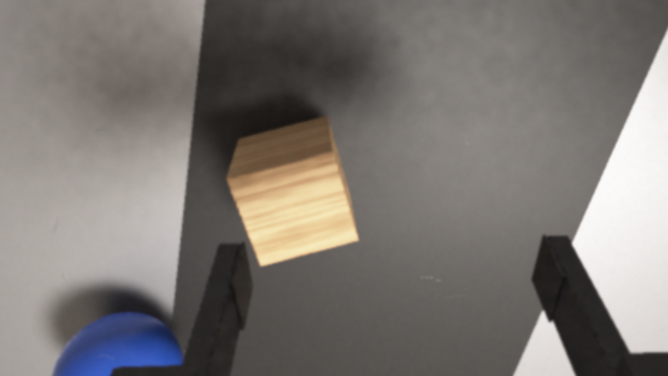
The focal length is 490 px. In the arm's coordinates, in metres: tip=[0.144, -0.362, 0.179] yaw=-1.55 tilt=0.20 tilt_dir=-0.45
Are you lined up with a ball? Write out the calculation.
Ball: pixel (97, 362)
Going straight down, the gripper lands at: (357, 133)
Error right in the picture ~ -0.118 m
Error up in the picture ~ -0.082 m
Picture right, in the arm's axes = (cos(yaw), sin(yaw)) = (cos(-1.55), sin(-1.55)) = (0.021, -1.000)
Picture up, in the arm's axes = (-sin(yaw), cos(yaw)) = (1.000, 0.021)
Move = error right * picture right + error up * picture up = -0.118 * (0.021, -1.000) + (-0.082) * (1.000, 0.021) = (-0.084, 0.116) m
New position = tip + move = (0.144, -0.362) + (-0.084, 0.116) = (0.060, -0.246) m
Length of the move = sqrt((-0.084)**2 + 0.116**2) = 0.143 m
Lined up (within 0.02 m)? 0.143 >= 0.02, so no
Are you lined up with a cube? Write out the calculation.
Cube: pixel (292, 192)
Going straight down, the gripper lands at: (357, 133)
Error right in the picture ~ -0.029 m
Error up in the picture ~ -0.007 m
Picture right, in the arm's axes = (cos(yaw), sin(yaw)) = (cos(-1.55), sin(-1.55)) = (0.021, -1.000)
Picture up, in the arm's axes = (-sin(yaw), cos(yaw)) = (1.000, 0.021)
Move = error right * picture right + error up * picture up = -0.029 * (0.021, -1.000) + (-0.007) * (1.000, 0.021) = (-0.008, 0.029) m
New position = tip + move = (0.144, -0.362) + (-0.008, 0.029) = (0.136, -0.333) m
Length of the move = sqrt((-0.008)**2 + 0.029**2) = 0.030 m
Lined up (within 0.02 m)? 0.030 >= 0.02, so no
